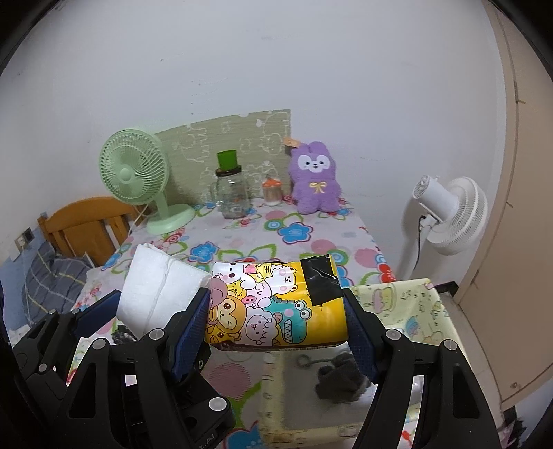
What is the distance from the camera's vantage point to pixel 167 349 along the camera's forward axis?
0.216 feet

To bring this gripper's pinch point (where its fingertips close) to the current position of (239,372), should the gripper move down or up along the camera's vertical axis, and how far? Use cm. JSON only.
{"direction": "down", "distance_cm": 14.3}

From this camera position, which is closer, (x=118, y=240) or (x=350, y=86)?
(x=350, y=86)

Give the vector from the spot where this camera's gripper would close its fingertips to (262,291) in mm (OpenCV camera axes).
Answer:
(-8, -8, -20)

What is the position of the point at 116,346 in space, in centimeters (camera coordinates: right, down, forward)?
(-6.6, 4.6, 6.2)

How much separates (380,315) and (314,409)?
141 mm

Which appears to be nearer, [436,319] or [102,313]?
[102,313]

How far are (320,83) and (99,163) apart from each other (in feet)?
2.211

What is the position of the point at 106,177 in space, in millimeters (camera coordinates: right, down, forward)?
(-452, -162, 425)

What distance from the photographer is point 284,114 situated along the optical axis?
1.857 feet

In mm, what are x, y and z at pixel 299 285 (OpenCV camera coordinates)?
(13, 25, 109)

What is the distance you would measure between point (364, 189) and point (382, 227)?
19.3 cm

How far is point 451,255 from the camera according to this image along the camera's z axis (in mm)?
525

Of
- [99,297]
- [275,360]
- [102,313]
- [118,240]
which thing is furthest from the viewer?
[118,240]

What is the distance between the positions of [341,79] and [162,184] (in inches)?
23.66

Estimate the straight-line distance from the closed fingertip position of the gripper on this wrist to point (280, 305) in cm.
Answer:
2.7

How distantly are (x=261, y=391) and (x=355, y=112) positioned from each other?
0.709m

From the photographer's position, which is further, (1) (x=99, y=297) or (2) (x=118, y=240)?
(2) (x=118, y=240)

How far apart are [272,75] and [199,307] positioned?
0.649 metres

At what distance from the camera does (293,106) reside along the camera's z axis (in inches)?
21.69

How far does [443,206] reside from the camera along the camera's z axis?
514 millimetres

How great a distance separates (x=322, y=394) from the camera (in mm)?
175

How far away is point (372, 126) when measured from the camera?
57.0 centimetres

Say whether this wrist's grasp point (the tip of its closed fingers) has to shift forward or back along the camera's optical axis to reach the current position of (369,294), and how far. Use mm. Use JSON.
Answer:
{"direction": "forward", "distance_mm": 88}

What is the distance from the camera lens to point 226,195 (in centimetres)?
55.5

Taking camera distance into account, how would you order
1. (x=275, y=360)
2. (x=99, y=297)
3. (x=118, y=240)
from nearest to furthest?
1. (x=275, y=360)
2. (x=99, y=297)
3. (x=118, y=240)

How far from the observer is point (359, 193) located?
700 mm
